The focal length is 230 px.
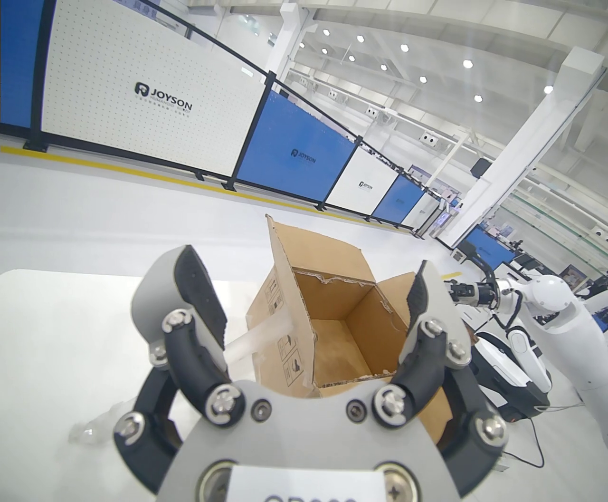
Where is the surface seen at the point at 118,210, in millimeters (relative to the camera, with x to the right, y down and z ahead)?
(-1223, -259, 1403)

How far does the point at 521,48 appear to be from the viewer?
16.511 ft

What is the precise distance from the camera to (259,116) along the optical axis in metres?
2.133

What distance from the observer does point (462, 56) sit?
20.529 ft

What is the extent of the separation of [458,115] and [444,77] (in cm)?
138.4

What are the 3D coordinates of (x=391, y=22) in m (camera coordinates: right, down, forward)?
(2.636, -7.413, 6.838)

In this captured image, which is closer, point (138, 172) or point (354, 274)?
point (354, 274)

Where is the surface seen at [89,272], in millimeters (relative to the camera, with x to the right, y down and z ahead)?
(-1036, 98, 1013)

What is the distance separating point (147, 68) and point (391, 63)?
9.197 m

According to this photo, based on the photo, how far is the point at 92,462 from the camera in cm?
23.2

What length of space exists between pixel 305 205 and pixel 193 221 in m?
1.887

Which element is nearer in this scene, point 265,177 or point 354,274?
point 354,274

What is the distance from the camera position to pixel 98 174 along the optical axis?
1.561 meters

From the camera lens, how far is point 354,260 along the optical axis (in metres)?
0.630

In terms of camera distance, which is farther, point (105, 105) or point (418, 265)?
point (418, 265)

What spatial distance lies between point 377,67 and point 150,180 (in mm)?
9422

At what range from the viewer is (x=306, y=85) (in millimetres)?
8320

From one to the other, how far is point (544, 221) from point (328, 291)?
9741mm

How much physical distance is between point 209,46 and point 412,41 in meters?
8.305

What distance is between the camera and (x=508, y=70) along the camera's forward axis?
563.6 cm

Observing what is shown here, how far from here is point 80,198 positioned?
1.310 m

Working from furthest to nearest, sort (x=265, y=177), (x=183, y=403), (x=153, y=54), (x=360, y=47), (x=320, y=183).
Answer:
(x=360, y=47)
(x=320, y=183)
(x=265, y=177)
(x=153, y=54)
(x=183, y=403)

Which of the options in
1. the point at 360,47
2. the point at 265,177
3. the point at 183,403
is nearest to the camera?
the point at 183,403
